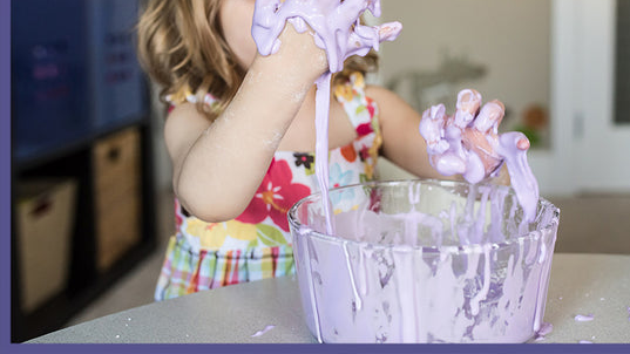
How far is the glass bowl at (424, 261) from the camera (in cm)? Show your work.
Edges: (293, 254), (554, 254)
True size ≈ 20.3 cm
Size in pixels = 554 − 293 = 261 px
Focal length ≈ 800 px
Distance = focal length × true size ÷ size in pixels = 800 × 20.3 ÷ 261 = 62.2 cm
